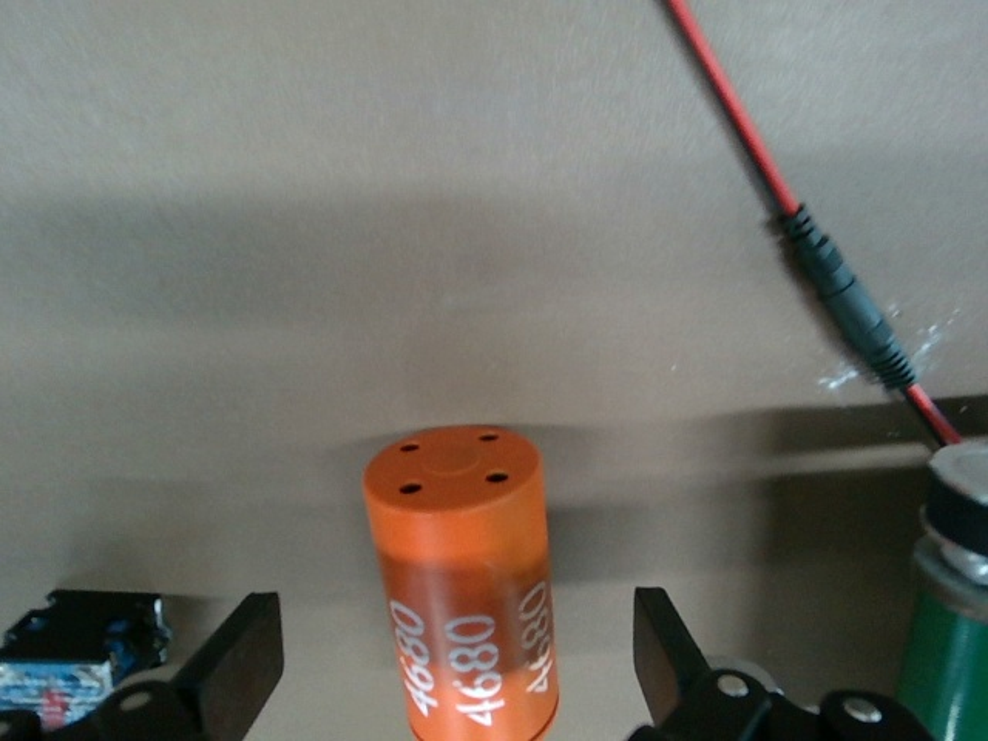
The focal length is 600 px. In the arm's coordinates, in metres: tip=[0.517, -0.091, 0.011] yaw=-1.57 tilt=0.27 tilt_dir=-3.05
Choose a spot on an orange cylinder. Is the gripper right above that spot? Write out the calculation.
Orange cylinder: at (460, 579)
Spot straight below the gripper: (461, 603)
Error right in the image ≈ 0.001 m
Error up in the image ≈ 0.025 m
Image right, in the arm's axes = (cos(yaw), sin(yaw)) = (cos(-1.57), sin(-1.57)) = (0.001, -1.000)
Image up, in the arm's axes = (-sin(yaw), cos(yaw)) = (1.000, 0.001)
Move = error right · image right + error up · image up = 0.001 · (0.001, -1.000) + 0.025 · (1.000, 0.001) = (0.025, -0.001) m
Target = tip + move = (0.517, -0.091) + (0.025, -0.001) = (0.542, -0.092) m
Distance to move = √(0.025² + (-0.001)²) = 0.025 m
Lined up (within 0.02 m)? 0.025 ≥ 0.02, so no
